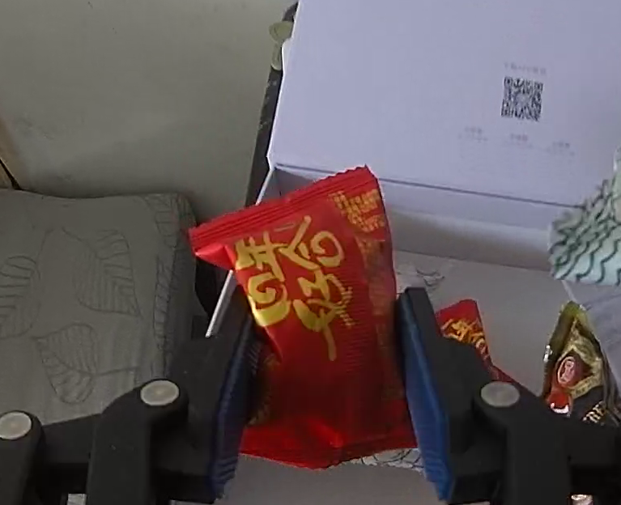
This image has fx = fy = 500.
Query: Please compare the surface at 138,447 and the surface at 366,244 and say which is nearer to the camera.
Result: surface at 138,447
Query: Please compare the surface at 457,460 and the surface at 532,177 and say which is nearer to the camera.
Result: surface at 457,460
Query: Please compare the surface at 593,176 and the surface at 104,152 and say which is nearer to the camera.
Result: surface at 593,176
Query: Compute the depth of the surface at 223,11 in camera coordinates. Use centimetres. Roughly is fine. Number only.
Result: 44
